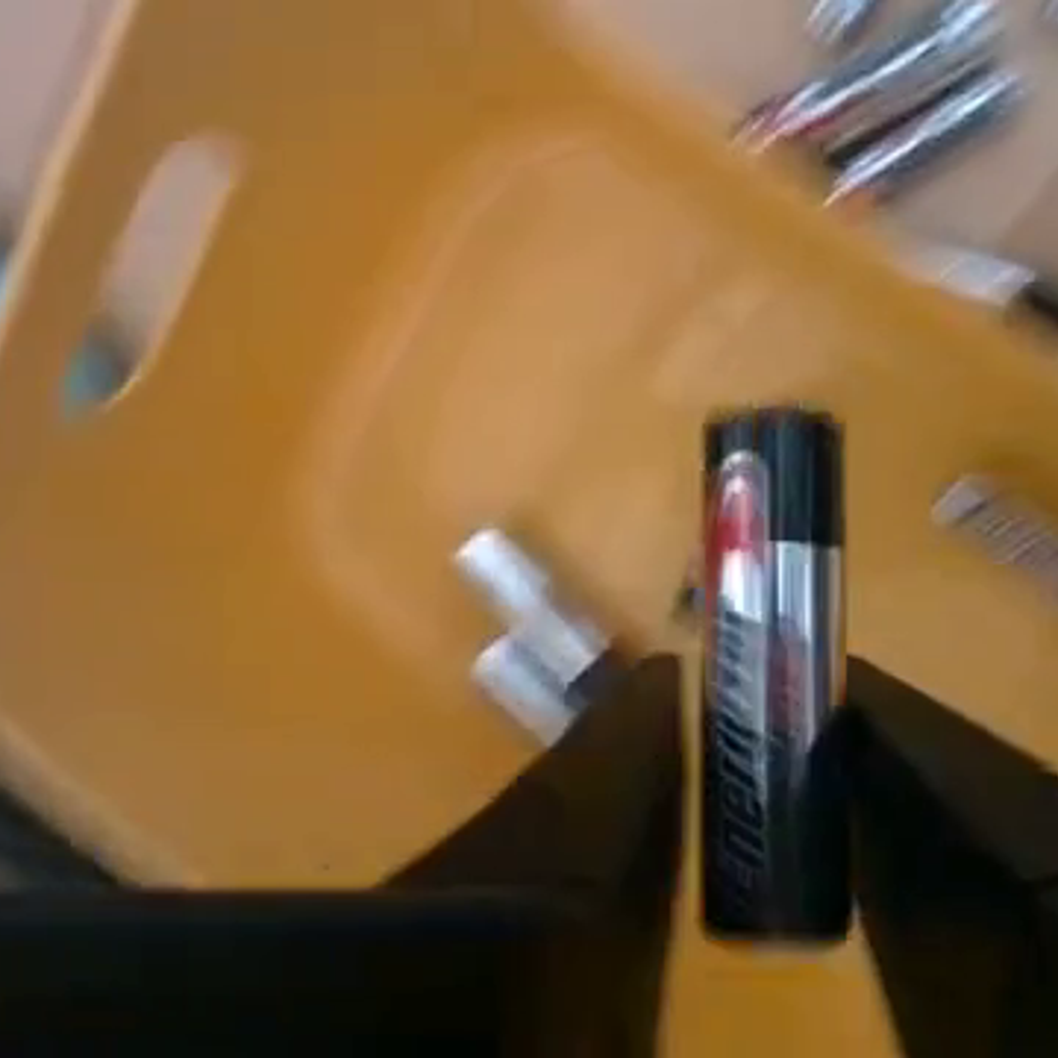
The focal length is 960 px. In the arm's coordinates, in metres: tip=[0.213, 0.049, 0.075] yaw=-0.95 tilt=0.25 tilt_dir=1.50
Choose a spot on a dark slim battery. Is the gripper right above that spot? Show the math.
Dark slim battery: at (780, 897)
Spot straight below the gripper: (754, 705)
Error right in the image ≈ 0.005 m
Error up in the image ≈ -0.008 m
Image right, in the arm's axes = (cos(yaw), sin(yaw)) = (cos(-0.95), sin(-0.95)) = (0.582, -0.813)
Image up, in the arm's axes = (-sin(yaw), cos(yaw)) = (0.813, 0.582)
Move = error right · image right + error up · image up = 0.005 · (0.582, -0.813) + (-0.008) · (0.813, 0.582) = (-0.004, -0.009) m
New position = tip + move = (0.213, 0.049) + (-0.004, -0.009) = (0.209, 0.040) m
Length of the move = √((-0.004)² + (-0.009)²) = 0.010 m
Lined up (within 0.02 m)? 0.010 < 0.02, so yes
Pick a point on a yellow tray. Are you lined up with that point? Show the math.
Yellow tray: at (512, 277)
Spot straight below the gripper: (754, 705)
Error right in the image ≈ -0.061 m
Error up in the image ≈ 0.056 m
Image right, in the arm's axes = (cos(yaw), sin(yaw)) = (cos(-0.95), sin(-0.95)) = (0.582, -0.813)
Image up, in the arm's axes = (-sin(yaw), cos(yaw)) = (0.813, 0.582)
Move = error right · image right + error up · image up = -0.061 · (0.582, -0.813) + 0.056 · (0.813, 0.582) = (0.010, 0.082) m
New position = tip + move = (0.213, 0.049) + (0.010, 0.082) = (0.223, 0.131) m
Length of the move = √(0.010² + 0.082²) = 0.083 m
Lined up (within 0.02 m)? 0.083 ≥ 0.02, so no
